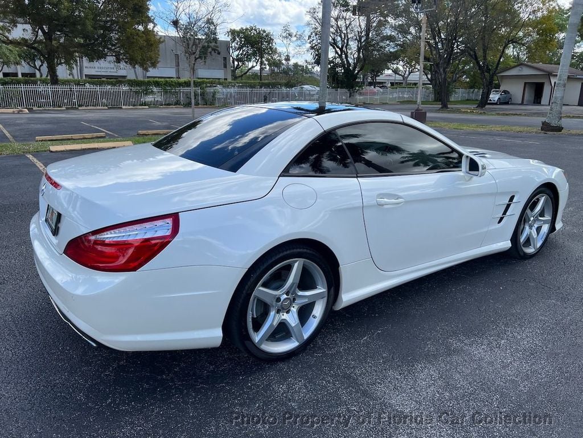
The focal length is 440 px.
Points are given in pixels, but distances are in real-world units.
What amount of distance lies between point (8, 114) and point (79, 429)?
23187mm

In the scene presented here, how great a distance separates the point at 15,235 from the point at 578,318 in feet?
17.5

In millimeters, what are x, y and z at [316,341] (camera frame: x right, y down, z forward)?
(171, 829, 3004)

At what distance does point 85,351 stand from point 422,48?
23.2 meters

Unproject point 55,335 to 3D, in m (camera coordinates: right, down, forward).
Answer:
(-1.57, 0.77, 2.95)

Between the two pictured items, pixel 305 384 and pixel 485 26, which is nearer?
pixel 305 384

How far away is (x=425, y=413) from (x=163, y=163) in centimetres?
216

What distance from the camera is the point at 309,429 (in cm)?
224

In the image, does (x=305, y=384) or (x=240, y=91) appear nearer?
(x=305, y=384)

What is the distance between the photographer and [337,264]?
2836 mm

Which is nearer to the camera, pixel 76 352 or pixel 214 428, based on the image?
pixel 214 428

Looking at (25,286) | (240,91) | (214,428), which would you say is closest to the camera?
(214,428)

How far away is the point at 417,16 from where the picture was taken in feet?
107

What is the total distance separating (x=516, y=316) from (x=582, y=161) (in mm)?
8594

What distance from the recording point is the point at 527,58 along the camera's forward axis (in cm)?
4125

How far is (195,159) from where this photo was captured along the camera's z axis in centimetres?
296

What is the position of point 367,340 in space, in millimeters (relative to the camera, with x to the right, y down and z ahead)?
(518, 828, 3025)

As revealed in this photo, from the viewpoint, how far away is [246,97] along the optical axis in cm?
3469

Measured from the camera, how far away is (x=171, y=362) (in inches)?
108

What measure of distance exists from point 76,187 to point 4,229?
10.2 ft

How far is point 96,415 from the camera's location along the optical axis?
227cm

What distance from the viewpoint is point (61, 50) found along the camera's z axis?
27.9 metres

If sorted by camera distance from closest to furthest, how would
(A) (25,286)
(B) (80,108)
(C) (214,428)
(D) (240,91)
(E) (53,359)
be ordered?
1. (C) (214,428)
2. (E) (53,359)
3. (A) (25,286)
4. (B) (80,108)
5. (D) (240,91)
